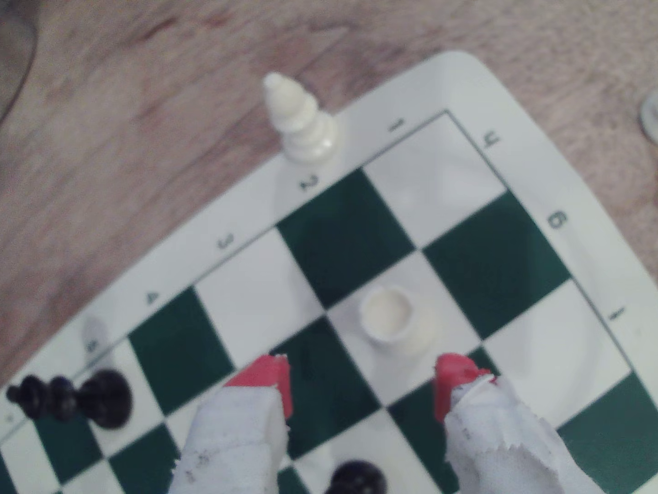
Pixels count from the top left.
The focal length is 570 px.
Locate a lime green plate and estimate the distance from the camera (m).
Not visible
From the camera, how far is the point at [328, 436]?
Around 0.178 m
The rook — depth?
Around 0.175 m
